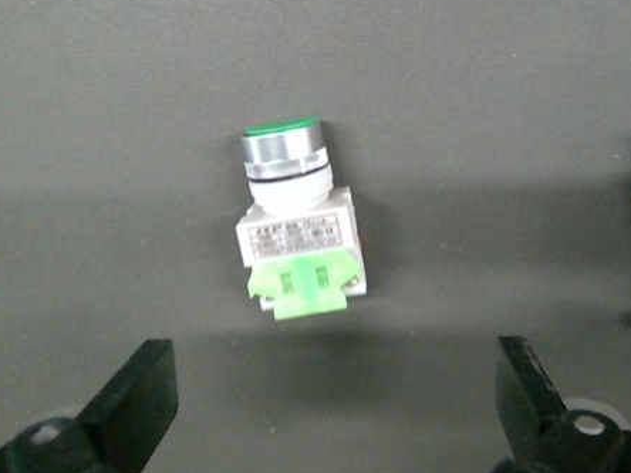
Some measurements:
In the end effector's own frame, reaching the button at <297, 232> takes a move of 13 mm left, 40 mm up and 15 mm forward.
